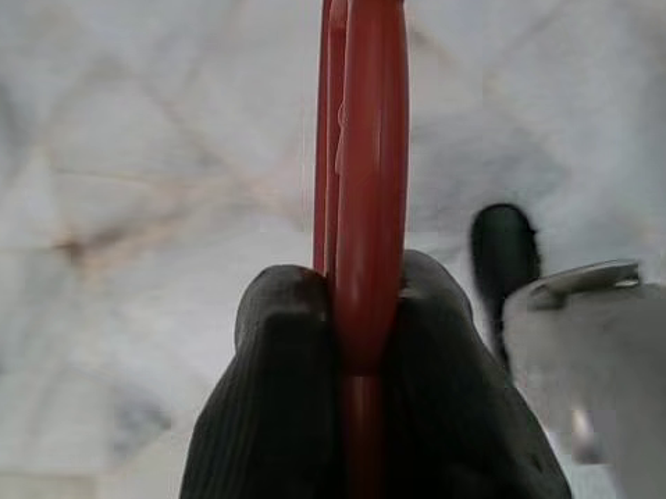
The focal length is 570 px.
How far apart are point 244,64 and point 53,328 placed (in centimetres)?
44.9

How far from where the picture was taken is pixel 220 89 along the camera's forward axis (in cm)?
64.6

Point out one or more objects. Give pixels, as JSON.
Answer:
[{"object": "thin red plastic hanger", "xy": [367, 129]}]

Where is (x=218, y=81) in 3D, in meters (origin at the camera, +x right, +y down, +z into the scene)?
(-0.134, -0.196, 0.645)

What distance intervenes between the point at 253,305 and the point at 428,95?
578mm

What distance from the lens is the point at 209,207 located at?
2.191 ft

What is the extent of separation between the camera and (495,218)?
602 mm

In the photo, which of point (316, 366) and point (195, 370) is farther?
point (195, 370)

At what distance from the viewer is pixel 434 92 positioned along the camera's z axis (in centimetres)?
61.2

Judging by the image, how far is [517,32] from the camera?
1.945 ft

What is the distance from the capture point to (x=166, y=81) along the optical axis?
66.0cm

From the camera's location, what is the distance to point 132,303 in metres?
0.712

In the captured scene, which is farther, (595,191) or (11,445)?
(11,445)

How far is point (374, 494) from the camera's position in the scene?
0.215ft

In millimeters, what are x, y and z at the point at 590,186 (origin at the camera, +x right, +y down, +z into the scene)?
(271, -66, 601)

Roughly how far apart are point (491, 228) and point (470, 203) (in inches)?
1.59

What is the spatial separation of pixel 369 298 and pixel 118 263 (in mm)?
700

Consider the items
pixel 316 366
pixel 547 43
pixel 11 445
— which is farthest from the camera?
pixel 11 445
